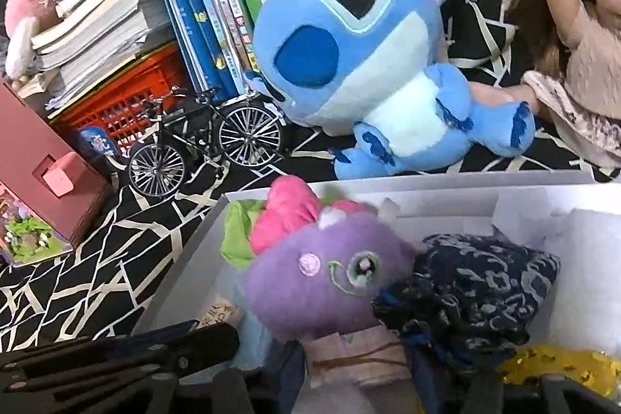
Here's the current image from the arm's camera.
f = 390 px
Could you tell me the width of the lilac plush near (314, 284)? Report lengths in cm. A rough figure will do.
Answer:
7
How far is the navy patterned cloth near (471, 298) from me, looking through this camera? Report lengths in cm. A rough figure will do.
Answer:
14
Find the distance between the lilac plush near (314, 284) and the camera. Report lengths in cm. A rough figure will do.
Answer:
15
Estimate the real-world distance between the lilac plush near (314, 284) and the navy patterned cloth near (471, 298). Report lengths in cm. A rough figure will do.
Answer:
6
